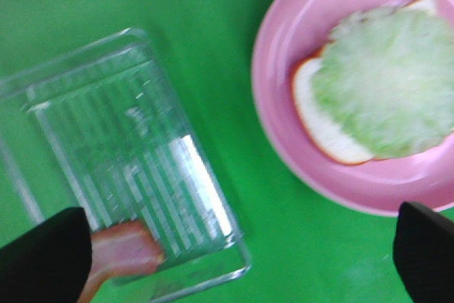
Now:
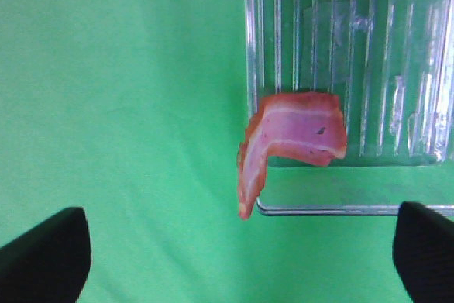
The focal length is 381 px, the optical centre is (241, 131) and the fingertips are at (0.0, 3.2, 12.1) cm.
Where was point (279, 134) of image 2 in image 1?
[108, 261]
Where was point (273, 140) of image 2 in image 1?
[106, 267]
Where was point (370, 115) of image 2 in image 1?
[170, 225]
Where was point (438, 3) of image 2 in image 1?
[174, 140]
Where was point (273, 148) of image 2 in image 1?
[108, 273]
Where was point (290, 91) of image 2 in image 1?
[104, 228]
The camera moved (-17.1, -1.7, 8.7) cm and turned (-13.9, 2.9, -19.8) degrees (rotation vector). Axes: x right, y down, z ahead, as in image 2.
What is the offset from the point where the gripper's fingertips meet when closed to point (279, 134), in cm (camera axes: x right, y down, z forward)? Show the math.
Same point in image 1: (108, 261)
Lens distortion: small
With the camera's turn undone = (108, 261) rotated by (13.9, -2.9, 19.8) degrees = (71, 113)
Parallax in x = 71 - 279 = -208 px
Pixels from centre = 71 - 241 = -170 px
Depth = (focal length * move right - pixels from centre * move ahead) / parallax = (381 * (-17.1) - (-170) * 8.7) / (-208) = (-6515.1 - (-1479)) / (-208) = -5036.1 / (-208) = 24.2 cm
Right of the camera = (x - centre x) * depth / focal length = (279 - 241) * 24.2 / 381 = 2.4 cm
Down from the camera = (y - centre y) * depth / focal length = (134 - 131) * 24.2 / 381 = 0.2 cm
From the fingertips = (right, down, depth) - fingertips = (2.4, 0.2, 24.2) - (0.0, 3.2, 12.1) = (2.4, -3.0, 12.1) cm
Between the fingers? no
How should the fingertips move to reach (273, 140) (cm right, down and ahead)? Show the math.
Same point in image 1: (106, 267)
Lens distortion: small
With the camera's turn undone = (106, 267) rotated by (13.9, -2.9, 19.8) degrees = (68, 118)
Parallax in x = 68 - 273 = -205 px
Pixels from centre = 68 - 241 = -173 px
Depth = (focal length * move right - pixels from centre * move ahead) / parallax = (381 * (-17.1) - (-173) * 8.7) / (-205) = (-6515.1 - (-1505.1)) / (-205) = -5010 / (-205) = 24.4 cm
Right of the camera = (x - centre x) * depth / focal length = (273 - 241) * 24.4 / 381 = 2.0 cm
Down from the camera = (y - centre y) * depth / focal length = (140 - 131) * 24.4 / 381 = 0.6 cm
From the fingertips = (right, down, depth) - fingertips = (2.0, 0.6, 24.4) - (0.0, 3.2, 12.1) = (2.0, -2.6, 12.3) cm
Between the fingers? no
